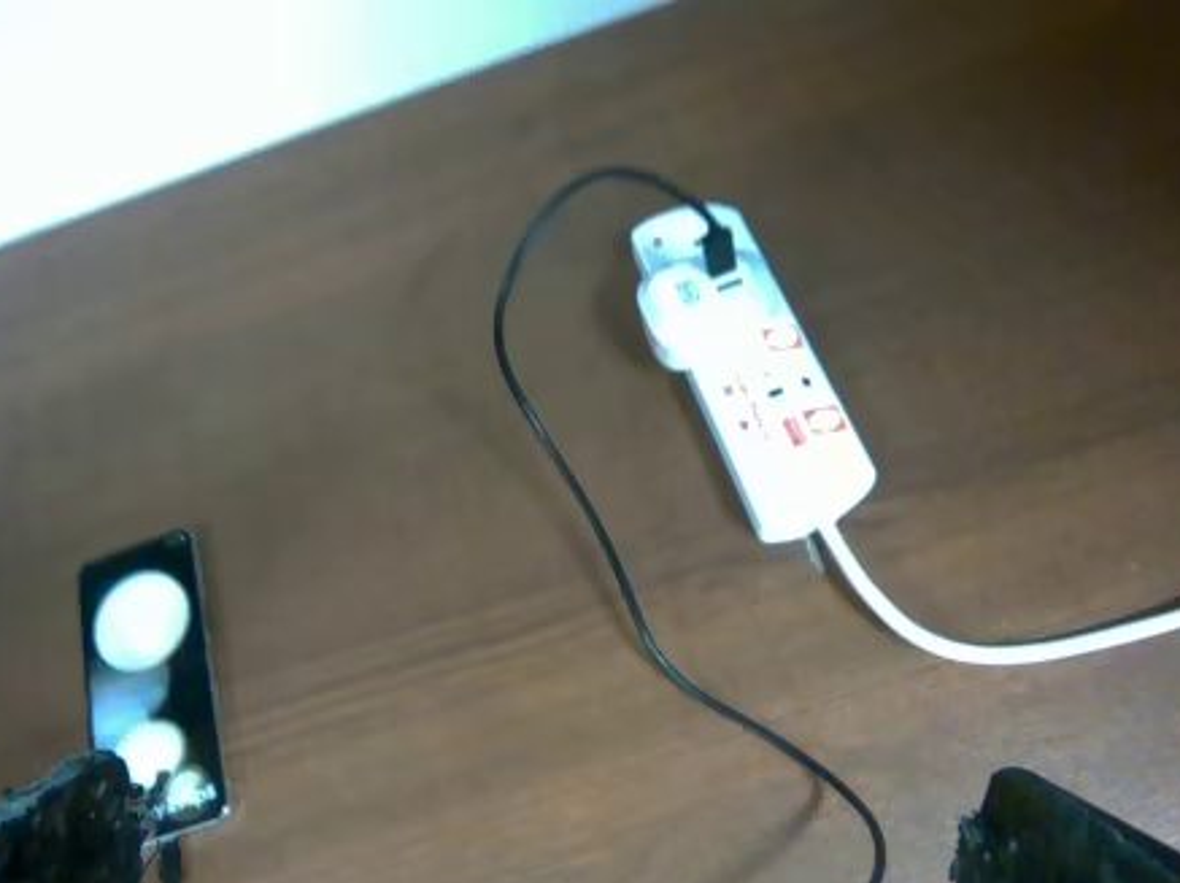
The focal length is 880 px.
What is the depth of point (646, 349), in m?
0.522
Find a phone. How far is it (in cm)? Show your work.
Location: (141, 584)
Opposite edges: (131, 549), (169, 836)
Span in pixels = √((169 − 131)² + (836 − 549)²) = 290 px
True span ≈ 16.4 cm
Distance from the camera = focal length × true span / span in pixels = 880 × 16.4 / 290 = 49.8 cm
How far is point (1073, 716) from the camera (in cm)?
40.7
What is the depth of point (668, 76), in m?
0.617
